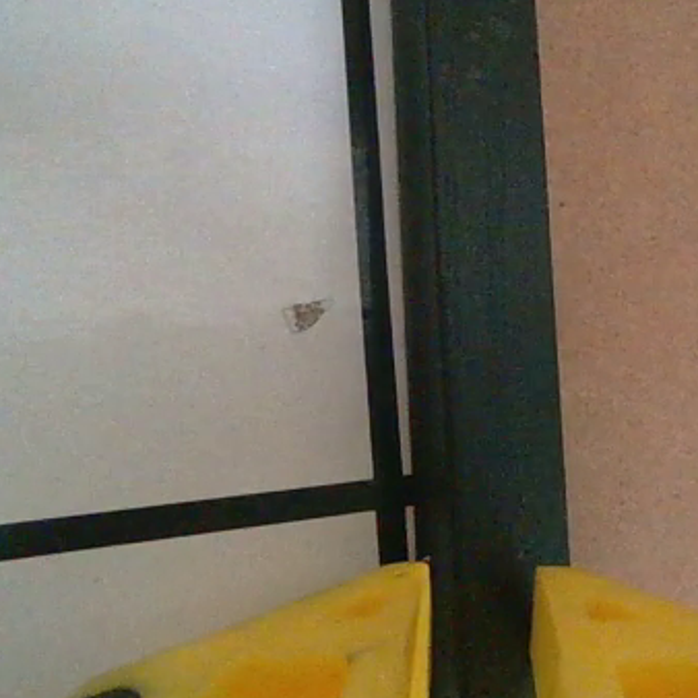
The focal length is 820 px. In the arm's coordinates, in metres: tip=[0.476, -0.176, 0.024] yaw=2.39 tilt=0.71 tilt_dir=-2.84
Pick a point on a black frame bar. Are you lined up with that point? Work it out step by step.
Black frame bar: at (482, 343)
Going straight down, the gripper lands at: (466, 597)
Gap right in the image ≈ 0.002 m
Gap up in the image ≈ 0.030 m
Image right, in the arm's axes = (cos(yaw), sin(yaw)) = (cos(2.39), sin(2.39)) = (-0.731, 0.683)
Image up, in the arm's axes = (-sin(yaw), cos(yaw)) = (-0.683, -0.731)
Move = gap right * image right + gap up * image up = 0.002 * (-0.731, 0.683) + 0.030 * (-0.683, -0.731) = (-0.022, -0.021) m
Target = tip + move = (0.476, -0.176) + (-0.022, -0.021) = (0.454, -0.197) m
Distance to move = sqrt((-0.022)^2 + (-0.021)^2) = 0.030 m
Lined up (within 0.02 m)? 0.030 >= 0.02, so no
